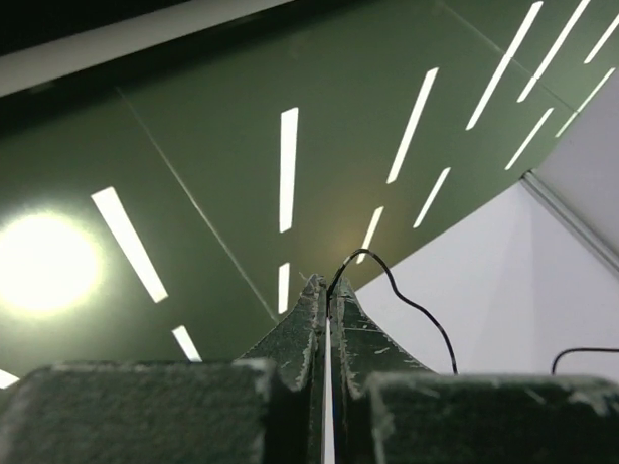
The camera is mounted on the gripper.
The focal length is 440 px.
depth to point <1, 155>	42.2 inches
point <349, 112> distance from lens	49.3 inches
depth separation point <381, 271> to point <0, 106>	5.7 inches
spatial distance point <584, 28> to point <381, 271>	54.0 inches
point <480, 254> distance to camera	35.6 inches
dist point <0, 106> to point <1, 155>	5.0 inches
